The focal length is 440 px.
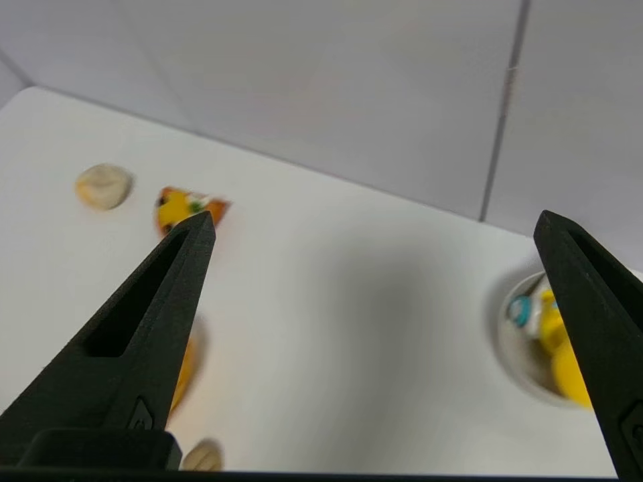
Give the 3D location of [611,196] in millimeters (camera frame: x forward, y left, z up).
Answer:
(347, -237, 36)

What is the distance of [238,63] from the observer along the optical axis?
1.442 ft

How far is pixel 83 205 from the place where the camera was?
0.602 m

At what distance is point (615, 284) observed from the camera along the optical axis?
0.097 meters

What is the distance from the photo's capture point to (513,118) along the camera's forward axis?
330 mm

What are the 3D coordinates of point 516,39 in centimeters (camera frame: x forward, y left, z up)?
(27.5, -12.5, 12.9)

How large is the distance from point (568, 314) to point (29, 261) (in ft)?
2.057

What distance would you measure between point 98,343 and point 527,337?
36.9cm

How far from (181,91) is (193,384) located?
1.141ft

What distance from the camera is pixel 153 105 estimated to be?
61.7 cm

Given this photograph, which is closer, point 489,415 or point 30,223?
point 489,415

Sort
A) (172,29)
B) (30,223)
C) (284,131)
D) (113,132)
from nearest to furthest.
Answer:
(172,29)
(284,131)
(30,223)
(113,132)

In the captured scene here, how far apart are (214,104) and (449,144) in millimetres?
294

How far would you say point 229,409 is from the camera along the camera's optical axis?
1.420 feet

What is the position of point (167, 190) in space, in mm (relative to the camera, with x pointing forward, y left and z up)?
(529, 184, 60)

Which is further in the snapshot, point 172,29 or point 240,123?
point 240,123

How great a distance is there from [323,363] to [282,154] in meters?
0.266

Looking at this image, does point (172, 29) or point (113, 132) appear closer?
point (172, 29)

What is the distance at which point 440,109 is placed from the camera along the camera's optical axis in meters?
0.359

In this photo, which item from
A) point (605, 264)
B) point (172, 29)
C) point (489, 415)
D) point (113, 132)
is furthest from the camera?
point (113, 132)

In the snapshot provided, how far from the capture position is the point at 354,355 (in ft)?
1.442

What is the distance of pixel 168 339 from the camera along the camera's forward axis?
0.095 m

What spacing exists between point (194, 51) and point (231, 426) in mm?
381
